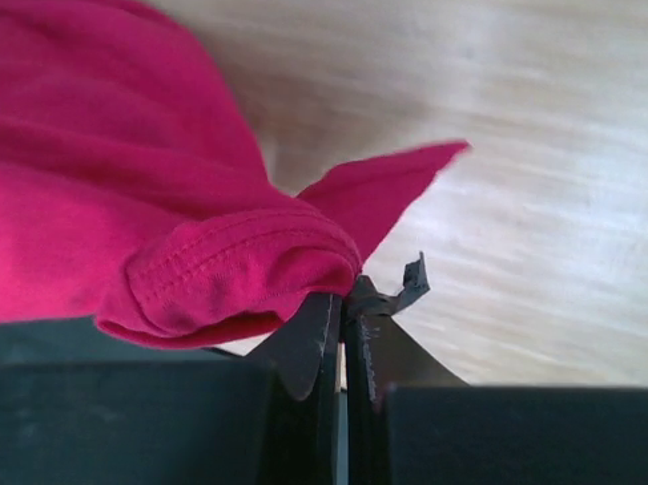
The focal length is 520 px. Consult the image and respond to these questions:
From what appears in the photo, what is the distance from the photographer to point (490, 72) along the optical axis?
0.285 meters

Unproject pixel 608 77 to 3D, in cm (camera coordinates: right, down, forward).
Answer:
(15.4, -8.9, 26.7)

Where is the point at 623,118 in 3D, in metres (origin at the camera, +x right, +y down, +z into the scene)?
(0.164, -0.068, 0.271)

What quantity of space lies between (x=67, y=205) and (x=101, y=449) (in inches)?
9.06

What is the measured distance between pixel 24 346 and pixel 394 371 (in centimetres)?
48.2

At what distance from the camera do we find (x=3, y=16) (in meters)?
0.348

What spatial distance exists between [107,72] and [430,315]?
0.257 meters

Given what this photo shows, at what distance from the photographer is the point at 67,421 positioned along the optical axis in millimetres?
33

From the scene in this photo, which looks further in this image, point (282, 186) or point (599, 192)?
point (282, 186)

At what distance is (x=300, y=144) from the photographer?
0.336 metres

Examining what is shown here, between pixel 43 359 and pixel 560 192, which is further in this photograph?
pixel 43 359

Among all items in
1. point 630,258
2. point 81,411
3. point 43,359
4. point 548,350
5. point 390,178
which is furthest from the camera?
point 43,359

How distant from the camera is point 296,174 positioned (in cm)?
34.3

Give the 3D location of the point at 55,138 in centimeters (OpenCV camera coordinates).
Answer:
(-12.8, -5.0, 25.2)

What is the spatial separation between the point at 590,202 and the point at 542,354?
0.340 ft

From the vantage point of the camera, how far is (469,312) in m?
0.337

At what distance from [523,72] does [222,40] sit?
185 mm

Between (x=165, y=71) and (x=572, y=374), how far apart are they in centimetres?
31.9

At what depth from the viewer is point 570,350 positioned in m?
0.323

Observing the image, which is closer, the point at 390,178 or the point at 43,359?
the point at 390,178

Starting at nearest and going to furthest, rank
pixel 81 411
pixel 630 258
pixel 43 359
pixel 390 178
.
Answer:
pixel 81 411 → pixel 390 178 → pixel 630 258 → pixel 43 359

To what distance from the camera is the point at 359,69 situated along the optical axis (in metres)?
0.308

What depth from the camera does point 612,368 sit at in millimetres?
318
